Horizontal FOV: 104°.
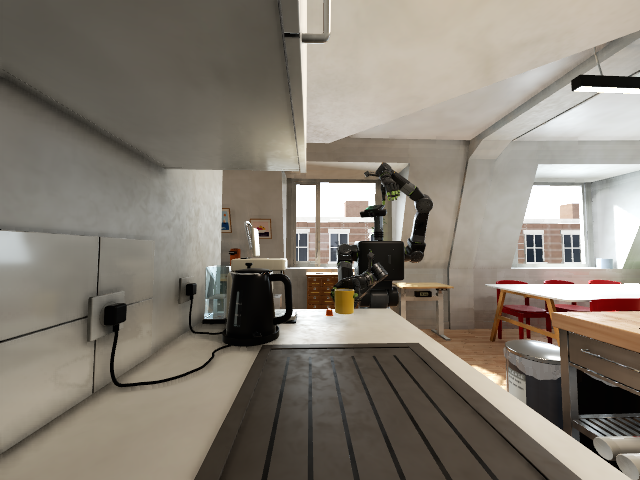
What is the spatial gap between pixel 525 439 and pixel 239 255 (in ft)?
10.831

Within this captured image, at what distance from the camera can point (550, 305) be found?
8.228 feet

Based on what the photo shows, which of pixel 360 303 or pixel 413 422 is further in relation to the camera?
pixel 360 303

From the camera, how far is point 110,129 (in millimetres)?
491

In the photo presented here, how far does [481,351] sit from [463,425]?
10.716ft

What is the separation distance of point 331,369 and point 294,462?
0.867 ft

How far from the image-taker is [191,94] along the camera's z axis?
1.251 ft

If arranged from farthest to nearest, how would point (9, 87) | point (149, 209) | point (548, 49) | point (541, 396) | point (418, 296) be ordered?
point (418, 296)
point (548, 49)
point (541, 396)
point (149, 209)
point (9, 87)

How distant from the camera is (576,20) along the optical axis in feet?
3.734

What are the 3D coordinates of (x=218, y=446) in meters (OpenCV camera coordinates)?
(-0.141, 0.288, 0.346)

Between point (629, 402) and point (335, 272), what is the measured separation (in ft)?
9.419

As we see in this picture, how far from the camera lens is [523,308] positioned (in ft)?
10.738

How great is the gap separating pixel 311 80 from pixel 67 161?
144.7cm

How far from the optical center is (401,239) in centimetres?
374.0

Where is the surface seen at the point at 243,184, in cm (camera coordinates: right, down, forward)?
(-105.2, -76.3, 341.6)

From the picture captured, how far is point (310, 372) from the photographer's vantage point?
0.567m

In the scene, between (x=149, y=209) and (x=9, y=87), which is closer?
(x=9, y=87)

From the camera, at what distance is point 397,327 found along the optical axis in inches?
36.22

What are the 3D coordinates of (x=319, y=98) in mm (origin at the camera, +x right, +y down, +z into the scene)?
(-3, -980, 1721)

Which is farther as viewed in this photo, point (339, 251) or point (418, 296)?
point (418, 296)

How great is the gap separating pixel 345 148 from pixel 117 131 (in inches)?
121.89

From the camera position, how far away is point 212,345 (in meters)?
0.740

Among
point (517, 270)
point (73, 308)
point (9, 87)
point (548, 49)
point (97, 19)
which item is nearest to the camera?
point (97, 19)
